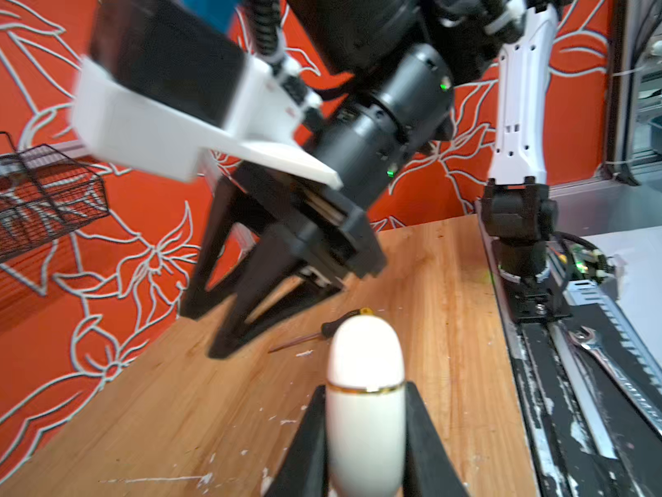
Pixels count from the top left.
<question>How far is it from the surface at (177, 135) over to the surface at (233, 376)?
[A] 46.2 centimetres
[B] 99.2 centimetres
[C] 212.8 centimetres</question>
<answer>A</answer>
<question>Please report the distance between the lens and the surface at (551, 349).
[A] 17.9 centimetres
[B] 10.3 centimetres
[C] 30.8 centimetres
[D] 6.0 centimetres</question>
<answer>C</answer>
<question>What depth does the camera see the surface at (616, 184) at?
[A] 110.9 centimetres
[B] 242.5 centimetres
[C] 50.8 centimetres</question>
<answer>C</answer>
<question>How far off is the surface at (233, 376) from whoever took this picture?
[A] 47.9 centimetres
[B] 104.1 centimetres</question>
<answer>A</answer>
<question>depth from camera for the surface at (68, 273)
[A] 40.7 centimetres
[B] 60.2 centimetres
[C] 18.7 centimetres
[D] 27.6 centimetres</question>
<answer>B</answer>
